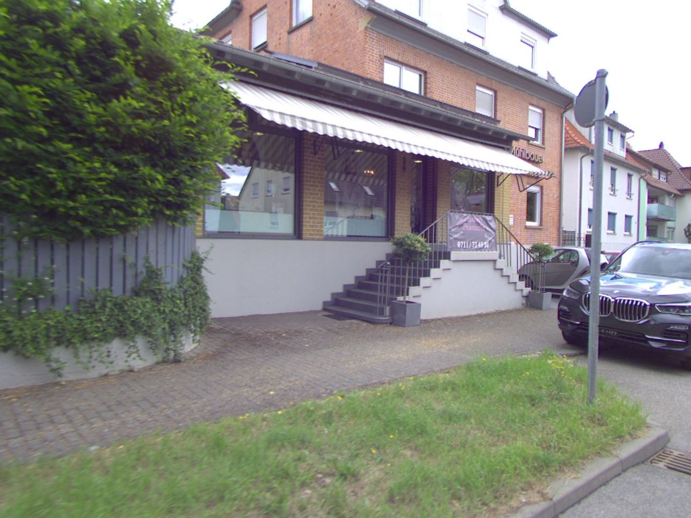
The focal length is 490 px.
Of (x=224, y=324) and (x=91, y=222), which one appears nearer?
(x=91, y=222)

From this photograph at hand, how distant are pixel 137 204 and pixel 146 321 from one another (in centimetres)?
118

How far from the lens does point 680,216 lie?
4442cm

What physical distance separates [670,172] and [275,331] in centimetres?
5237

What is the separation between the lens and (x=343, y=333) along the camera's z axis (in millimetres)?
7576

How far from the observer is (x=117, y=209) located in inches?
190

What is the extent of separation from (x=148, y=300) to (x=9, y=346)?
1287mm

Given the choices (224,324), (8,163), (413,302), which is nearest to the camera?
(8,163)

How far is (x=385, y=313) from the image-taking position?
8793 mm

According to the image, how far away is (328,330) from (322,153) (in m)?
3.75

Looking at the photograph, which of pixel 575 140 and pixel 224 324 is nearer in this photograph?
pixel 224 324

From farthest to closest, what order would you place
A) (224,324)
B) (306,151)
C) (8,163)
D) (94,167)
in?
(306,151) > (224,324) > (94,167) > (8,163)

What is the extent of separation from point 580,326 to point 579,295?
0.54m

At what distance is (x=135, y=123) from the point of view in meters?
4.76

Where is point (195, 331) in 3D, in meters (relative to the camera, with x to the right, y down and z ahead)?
(-1.87, 0.87, 6.07)

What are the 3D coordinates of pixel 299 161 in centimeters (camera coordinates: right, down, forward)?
(-89, -184, 958)

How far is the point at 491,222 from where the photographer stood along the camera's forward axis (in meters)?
11.0

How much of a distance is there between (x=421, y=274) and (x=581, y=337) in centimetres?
304

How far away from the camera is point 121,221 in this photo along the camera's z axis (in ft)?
15.7

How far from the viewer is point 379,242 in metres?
10.8

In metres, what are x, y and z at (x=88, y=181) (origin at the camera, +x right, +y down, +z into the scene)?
(-2.32, -0.67, 4.42)

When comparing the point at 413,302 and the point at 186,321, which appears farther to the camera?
the point at 413,302

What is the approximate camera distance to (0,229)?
430cm
